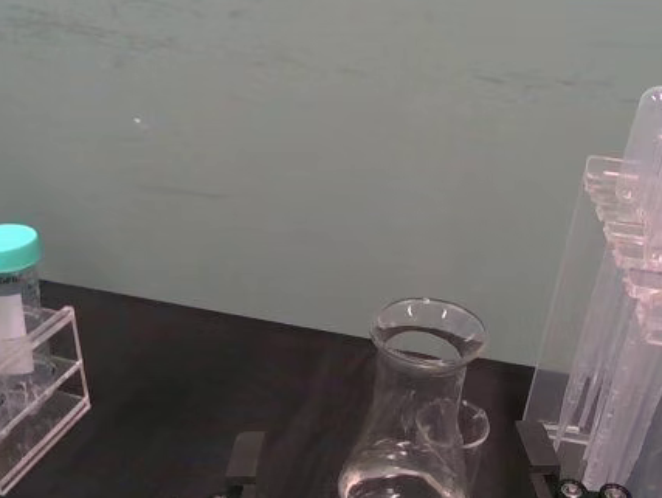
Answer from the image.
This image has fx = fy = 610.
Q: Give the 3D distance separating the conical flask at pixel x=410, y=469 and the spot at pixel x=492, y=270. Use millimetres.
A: 523 mm
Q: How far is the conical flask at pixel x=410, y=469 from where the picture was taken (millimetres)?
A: 223 mm
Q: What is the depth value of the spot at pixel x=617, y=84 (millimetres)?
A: 580 mm
